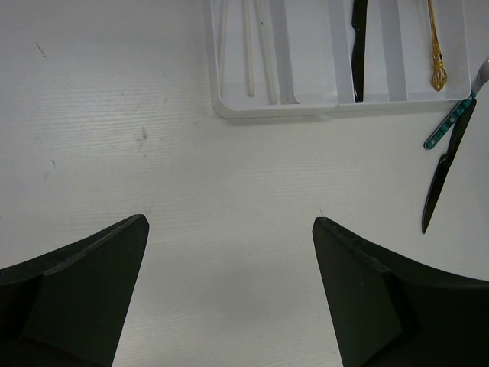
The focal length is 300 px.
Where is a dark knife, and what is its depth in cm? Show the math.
Position in the image: (445, 162)
Edges: (421, 223), (467, 107)
Span in the image = sqrt((467 - 421)^2 + (223 - 107)^2) = 125 px
True span: about 18.6 cm
Depth = focal length * true span / span in the image = 300 * 18.6 / 125 = 44.6 cm
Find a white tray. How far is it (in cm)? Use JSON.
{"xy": [309, 32], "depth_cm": 37.3}
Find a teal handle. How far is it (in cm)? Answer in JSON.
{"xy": [452, 118], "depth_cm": 42.6}
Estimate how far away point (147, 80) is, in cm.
33.0
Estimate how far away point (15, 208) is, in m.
0.30
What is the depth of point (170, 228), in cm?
33.7
